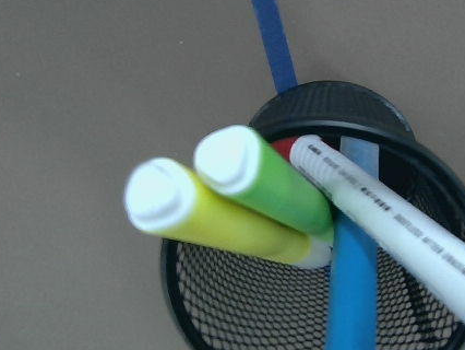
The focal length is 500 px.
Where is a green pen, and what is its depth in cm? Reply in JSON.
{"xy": [265, 188], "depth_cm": 11.0}
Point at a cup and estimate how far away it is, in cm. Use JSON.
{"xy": [227, 337], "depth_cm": 16.1}
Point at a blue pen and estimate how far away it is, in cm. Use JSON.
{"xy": [353, 310], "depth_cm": 13.4}
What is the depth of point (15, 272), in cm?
26.0
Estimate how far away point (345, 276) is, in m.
0.140
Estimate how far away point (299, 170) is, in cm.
15.4
